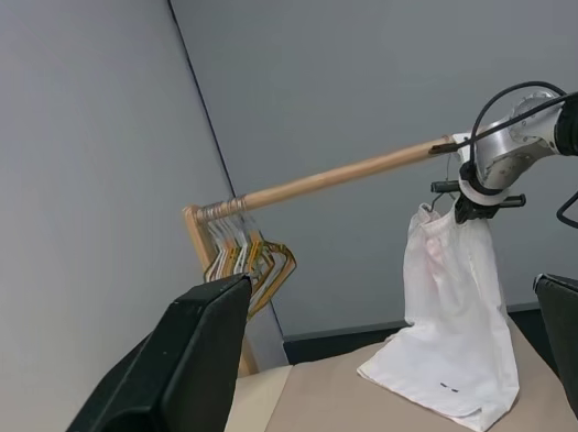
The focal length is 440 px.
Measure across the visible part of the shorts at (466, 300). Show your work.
Real size ~ 24.9 cm
Endpoints: (428, 408), (490, 233)
Size in the image = sqrt((490 - 428)**2 + (408 - 233)**2) = 186 px
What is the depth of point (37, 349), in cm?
70.4
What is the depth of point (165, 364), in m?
0.066
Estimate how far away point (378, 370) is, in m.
0.673
